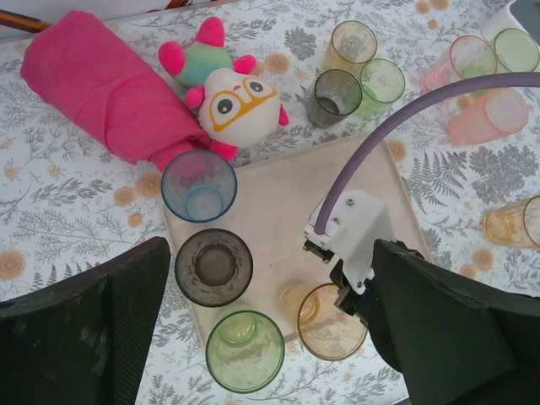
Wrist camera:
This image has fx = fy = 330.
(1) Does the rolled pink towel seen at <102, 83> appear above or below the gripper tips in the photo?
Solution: above
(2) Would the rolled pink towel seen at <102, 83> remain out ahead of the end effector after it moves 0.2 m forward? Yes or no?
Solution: yes
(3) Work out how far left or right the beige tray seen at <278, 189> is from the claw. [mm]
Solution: right: 14 mm
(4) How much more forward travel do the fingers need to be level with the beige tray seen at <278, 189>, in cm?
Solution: 27.1 cm
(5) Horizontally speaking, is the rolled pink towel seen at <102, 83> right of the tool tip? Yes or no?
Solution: no
